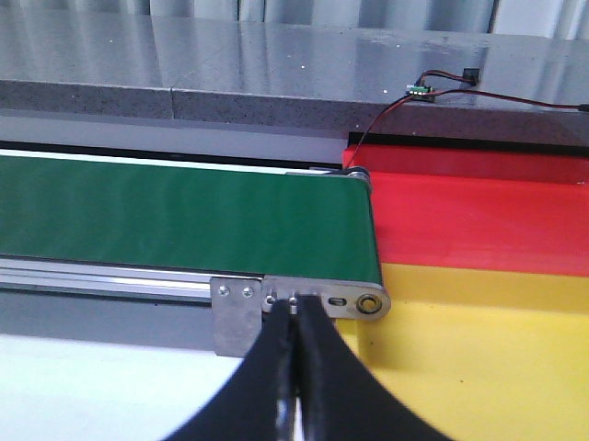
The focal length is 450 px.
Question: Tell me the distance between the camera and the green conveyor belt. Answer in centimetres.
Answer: 34.5cm

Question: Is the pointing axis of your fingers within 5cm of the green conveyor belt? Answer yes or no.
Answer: no

